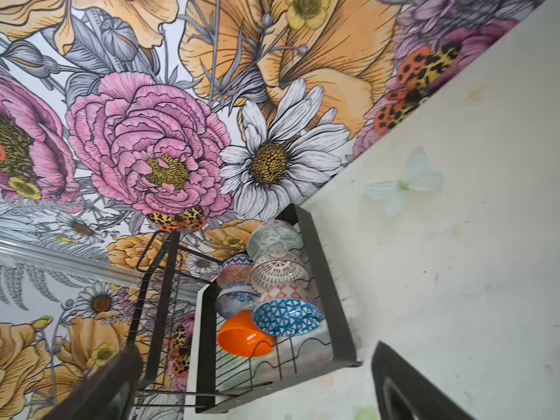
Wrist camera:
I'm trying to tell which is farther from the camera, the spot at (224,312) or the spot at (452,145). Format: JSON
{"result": "spot at (224,312)"}
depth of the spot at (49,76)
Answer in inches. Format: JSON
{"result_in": 14}
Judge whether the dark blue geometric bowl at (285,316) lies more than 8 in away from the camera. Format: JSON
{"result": true}
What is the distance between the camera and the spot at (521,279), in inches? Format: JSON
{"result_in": 11}
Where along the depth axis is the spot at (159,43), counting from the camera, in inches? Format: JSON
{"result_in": 14}
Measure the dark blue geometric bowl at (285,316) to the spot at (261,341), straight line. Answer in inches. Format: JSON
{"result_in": 4}
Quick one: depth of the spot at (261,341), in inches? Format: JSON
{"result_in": 19}
